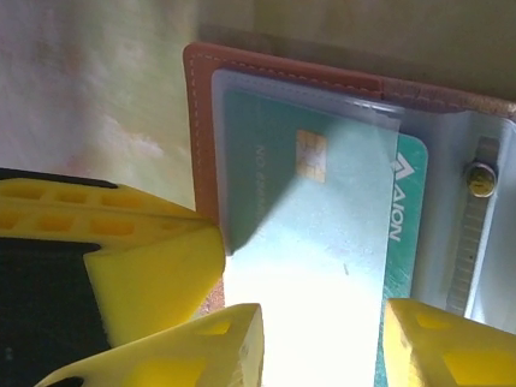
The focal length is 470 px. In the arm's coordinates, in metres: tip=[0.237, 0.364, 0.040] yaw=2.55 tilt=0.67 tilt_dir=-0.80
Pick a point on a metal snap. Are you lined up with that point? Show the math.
Metal snap: pixel (480, 178)
Going straight down, the gripper lands at: (364, 286)
Offset right in the picture ≈ 0.021 m
Offset up in the picture ≈ 0.028 m
Picture right, in the arm's axes = (cos(yaw), sin(yaw)) = (cos(2.55), sin(2.55)) = (-0.830, 0.558)
Picture up, in the arm's axes = (-sin(yaw), cos(yaw)) = (-0.558, -0.830)
Move = offset right · picture right + offset up · picture up = 0.021 · (-0.830, 0.558) + 0.028 · (-0.558, -0.830) = (-0.033, -0.012) m
Goal = tip + move = (0.237, 0.364) + (-0.033, -0.012) = (0.204, 0.352) m
Length of the move = √((-0.033)² + (-0.012)²) = 0.035 m
Lined up (within 0.02 m)? 0.035 ≥ 0.02, so no
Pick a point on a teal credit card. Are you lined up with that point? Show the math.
Teal credit card: pixel (324, 200)
Going straight down, the gripper lands at: (364, 286)
Offset right in the picture ≈ -0.010 m
Offset up in the picture ≈ 0.019 m
Picture right, in the arm's axes = (cos(yaw), sin(yaw)) = (cos(2.55), sin(2.55)) = (-0.830, 0.558)
Picture up, in the arm's axes = (-sin(yaw), cos(yaw)) = (-0.558, -0.830)
Move = offset right · picture right + offset up · picture up = -0.010 · (-0.830, 0.558) + 0.019 · (-0.558, -0.830) = (-0.002, -0.021) m
Goal = tip + move = (0.237, 0.364) + (-0.002, -0.021) = (0.235, 0.343) m
Length of the move = √((-0.002)² + (-0.021)²) = 0.021 m
Lined up (within 0.02 m)? 0.021 ≥ 0.02, so no
